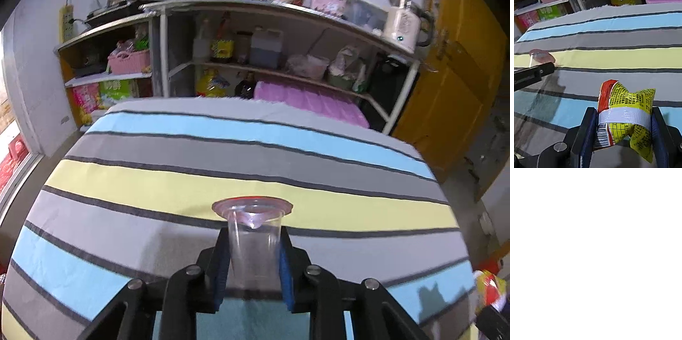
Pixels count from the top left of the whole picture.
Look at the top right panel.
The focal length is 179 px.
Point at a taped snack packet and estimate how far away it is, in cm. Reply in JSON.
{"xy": [626, 119], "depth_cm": 9.7}
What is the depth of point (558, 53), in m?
0.335
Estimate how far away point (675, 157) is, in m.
0.072
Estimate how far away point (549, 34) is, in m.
0.412
